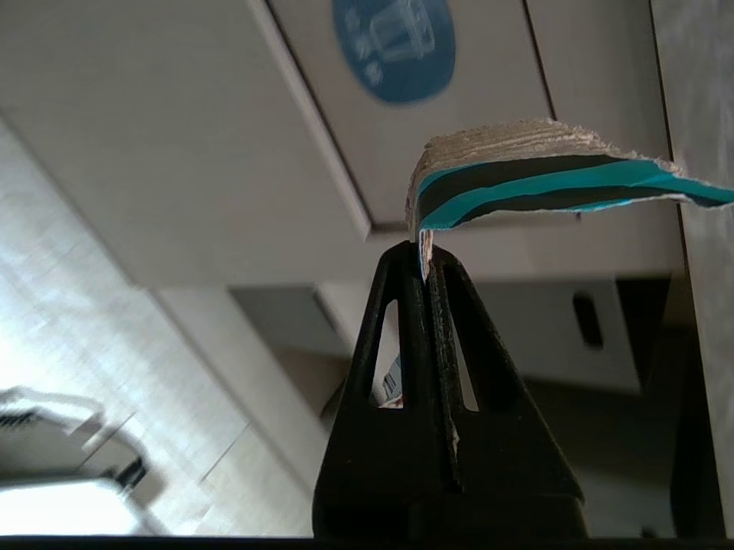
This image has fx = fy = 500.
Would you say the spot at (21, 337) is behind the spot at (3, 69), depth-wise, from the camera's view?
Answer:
yes
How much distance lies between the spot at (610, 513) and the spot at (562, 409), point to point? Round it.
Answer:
about 0.17 m
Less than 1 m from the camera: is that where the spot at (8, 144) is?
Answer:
yes
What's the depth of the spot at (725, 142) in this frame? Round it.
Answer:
about 0.22 m
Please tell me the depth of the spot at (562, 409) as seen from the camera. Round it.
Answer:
about 0.84 m
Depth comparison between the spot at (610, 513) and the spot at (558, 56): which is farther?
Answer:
the spot at (610, 513)
